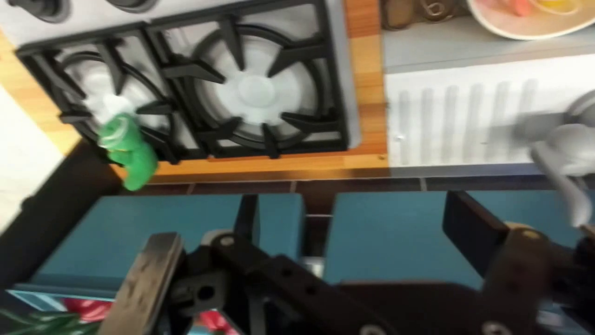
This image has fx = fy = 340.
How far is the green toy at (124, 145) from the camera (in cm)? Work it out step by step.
True span ≈ 6.4 cm
Endpoints: (109, 119), (147, 182)
Span in pixels = √((147 - 109)² + (182 - 119)²) = 74 px
Depth = focal length · true span / span in pixels = 340 · 6.4 / 74 = 29.4 cm
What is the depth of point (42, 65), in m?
0.289
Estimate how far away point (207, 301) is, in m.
0.098
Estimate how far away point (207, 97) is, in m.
0.296
